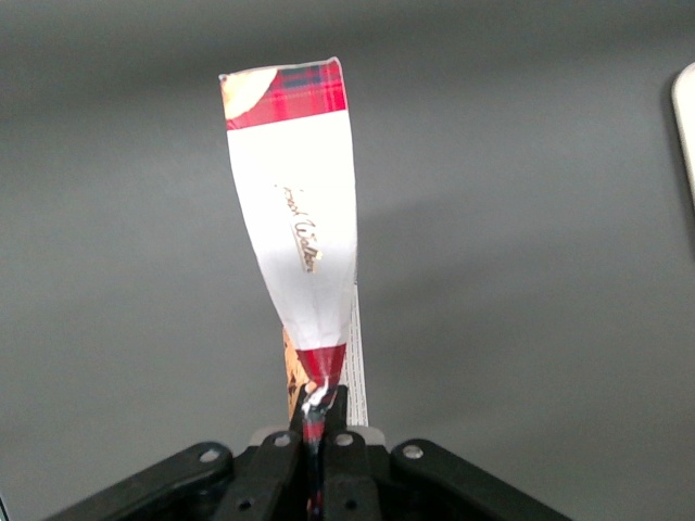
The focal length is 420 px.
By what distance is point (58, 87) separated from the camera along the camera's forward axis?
0.478 metres

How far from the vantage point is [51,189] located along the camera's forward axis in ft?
1.612

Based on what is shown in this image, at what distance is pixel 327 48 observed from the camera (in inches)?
19.33

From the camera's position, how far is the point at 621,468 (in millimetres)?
579

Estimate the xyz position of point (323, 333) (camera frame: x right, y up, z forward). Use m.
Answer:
(-0.008, -0.021, 0.129)

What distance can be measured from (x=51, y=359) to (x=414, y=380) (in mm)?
453

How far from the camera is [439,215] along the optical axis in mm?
523

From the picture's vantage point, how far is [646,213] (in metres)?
0.539

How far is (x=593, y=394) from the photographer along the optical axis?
0.564 meters

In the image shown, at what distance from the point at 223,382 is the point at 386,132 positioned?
0.371 m

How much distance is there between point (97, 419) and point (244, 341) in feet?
0.695

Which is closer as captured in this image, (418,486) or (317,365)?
(418,486)

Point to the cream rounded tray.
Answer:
(686, 130)

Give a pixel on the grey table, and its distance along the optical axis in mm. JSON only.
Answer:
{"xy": [520, 272], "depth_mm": 538}

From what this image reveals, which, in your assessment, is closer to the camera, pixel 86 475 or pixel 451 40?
pixel 451 40

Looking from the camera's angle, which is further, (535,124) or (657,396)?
(657,396)

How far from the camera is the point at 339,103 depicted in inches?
4.91

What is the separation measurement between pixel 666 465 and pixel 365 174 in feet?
1.888

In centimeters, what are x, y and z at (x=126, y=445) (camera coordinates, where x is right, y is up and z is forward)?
(-28.6, -22.9, 53.4)
